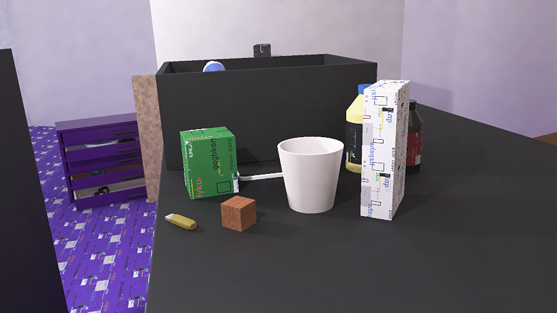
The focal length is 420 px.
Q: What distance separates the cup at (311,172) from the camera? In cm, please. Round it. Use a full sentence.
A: The cup at (311,172) has a depth from the camera of 54 cm.
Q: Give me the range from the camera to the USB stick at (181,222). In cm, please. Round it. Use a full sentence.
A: Relative to the camera, the USB stick at (181,222) sits at a depth of 53 cm.
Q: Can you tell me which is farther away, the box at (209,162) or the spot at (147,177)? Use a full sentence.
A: When the box at (209,162) and the spot at (147,177) are compared by camera distance, the farther is the spot at (147,177).
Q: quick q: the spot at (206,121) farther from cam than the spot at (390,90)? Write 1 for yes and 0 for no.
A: 1
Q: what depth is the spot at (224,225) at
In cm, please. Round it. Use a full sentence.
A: In this image, the depth of the spot at (224,225) is roughly 54 cm.
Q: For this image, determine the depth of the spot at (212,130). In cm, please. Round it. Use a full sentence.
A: The spot at (212,130) sits 65 cm from the camera.
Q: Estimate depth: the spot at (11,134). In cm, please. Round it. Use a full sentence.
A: Judging by eye, the spot at (11,134) is 97 cm from the camera.
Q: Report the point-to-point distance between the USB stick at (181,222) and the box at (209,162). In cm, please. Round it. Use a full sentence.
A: The Euclidean distance from the USB stick at (181,222) to the box at (209,162) measures 11 cm.
